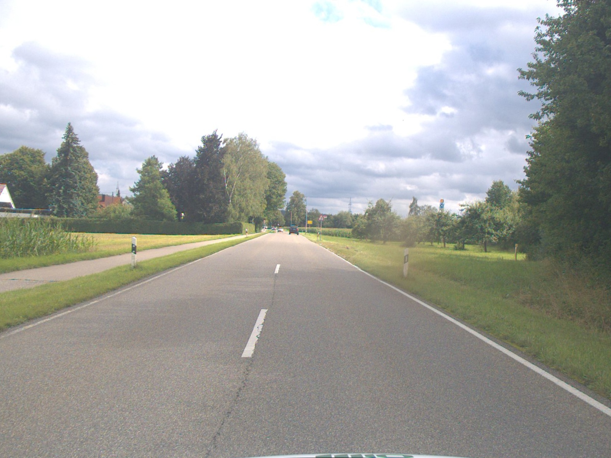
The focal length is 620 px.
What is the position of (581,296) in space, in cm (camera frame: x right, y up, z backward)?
(610, -143, -1338)

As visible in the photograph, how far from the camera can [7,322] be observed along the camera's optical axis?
30.0 ft

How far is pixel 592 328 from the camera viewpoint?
33.2ft

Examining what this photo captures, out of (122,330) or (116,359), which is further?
(122,330)

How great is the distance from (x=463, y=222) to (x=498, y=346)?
70.5m

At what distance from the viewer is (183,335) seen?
28.3 ft

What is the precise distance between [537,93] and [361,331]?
11867 mm

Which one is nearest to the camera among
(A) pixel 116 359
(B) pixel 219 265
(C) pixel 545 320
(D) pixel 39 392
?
(D) pixel 39 392

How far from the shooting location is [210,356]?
733 cm

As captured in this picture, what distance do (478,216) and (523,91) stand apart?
6030 cm

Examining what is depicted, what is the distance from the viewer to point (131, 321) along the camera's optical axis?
987cm

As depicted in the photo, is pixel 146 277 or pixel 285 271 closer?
pixel 146 277

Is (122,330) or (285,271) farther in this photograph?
(285,271)

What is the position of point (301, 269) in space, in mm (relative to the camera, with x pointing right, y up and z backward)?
(-115, -1291, -20500)

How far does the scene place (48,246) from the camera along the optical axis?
94.0 ft

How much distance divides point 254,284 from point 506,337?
8133mm

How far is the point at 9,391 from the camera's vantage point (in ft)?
19.0

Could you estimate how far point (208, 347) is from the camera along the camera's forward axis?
7765 millimetres

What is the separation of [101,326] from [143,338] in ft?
4.40

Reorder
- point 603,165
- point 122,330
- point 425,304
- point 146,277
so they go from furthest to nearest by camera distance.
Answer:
point 146,277 → point 603,165 → point 425,304 → point 122,330

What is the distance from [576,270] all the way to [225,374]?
55.0 ft

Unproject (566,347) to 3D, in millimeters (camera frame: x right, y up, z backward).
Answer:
(3149, -1370, -7322)

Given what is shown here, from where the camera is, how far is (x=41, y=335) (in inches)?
337
